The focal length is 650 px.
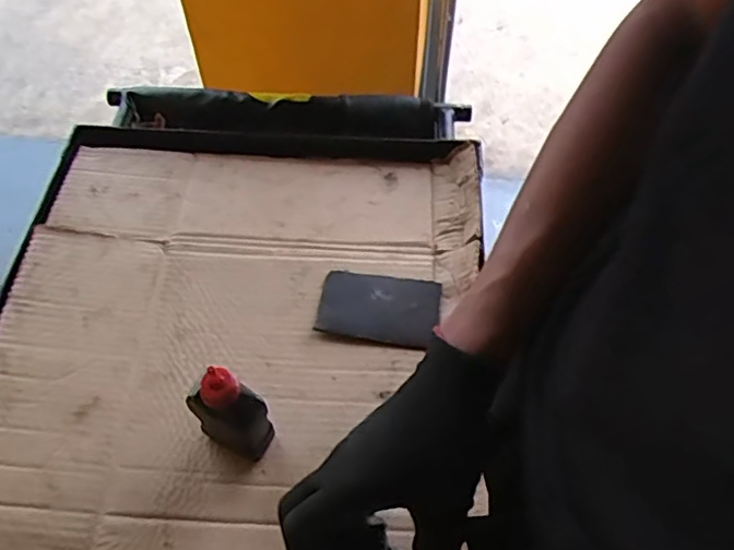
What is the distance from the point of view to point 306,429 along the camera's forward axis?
1.823ft

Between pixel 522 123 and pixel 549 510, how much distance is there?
1859mm

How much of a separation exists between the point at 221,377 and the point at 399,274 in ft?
0.775

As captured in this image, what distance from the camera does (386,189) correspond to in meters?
0.700

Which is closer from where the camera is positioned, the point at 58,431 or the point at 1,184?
the point at 58,431

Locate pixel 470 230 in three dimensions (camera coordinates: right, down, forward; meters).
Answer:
(0.103, -0.044, 0.642)

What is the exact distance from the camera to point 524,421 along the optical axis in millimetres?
391

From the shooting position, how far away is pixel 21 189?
5.637ft

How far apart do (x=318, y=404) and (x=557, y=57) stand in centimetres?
195.0

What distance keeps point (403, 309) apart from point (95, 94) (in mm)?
1663

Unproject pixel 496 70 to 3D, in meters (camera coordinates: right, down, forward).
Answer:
(0.419, -0.663, 2.090)

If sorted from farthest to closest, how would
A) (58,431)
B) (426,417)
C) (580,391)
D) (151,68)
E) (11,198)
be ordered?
1. (151,68)
2. (11,198)
3. (58,431)
4. (426,417)
5. (580,391)

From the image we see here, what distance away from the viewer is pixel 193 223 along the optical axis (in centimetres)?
66.5

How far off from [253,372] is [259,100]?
1.201 feet

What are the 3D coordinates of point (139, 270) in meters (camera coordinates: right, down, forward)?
(-0.222, -0.005, 0.628)

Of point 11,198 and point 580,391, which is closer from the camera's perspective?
point 580,391

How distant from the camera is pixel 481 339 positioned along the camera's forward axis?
1.290ft

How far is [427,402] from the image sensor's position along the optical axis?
42.6cm

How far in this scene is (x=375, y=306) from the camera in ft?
2.009

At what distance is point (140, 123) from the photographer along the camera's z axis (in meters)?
0.780

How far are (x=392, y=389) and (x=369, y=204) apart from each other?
0.692 feet

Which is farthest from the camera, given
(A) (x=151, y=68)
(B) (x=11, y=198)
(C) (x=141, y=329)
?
(A) (x=151, y=68)

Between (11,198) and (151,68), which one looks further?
(151,68)
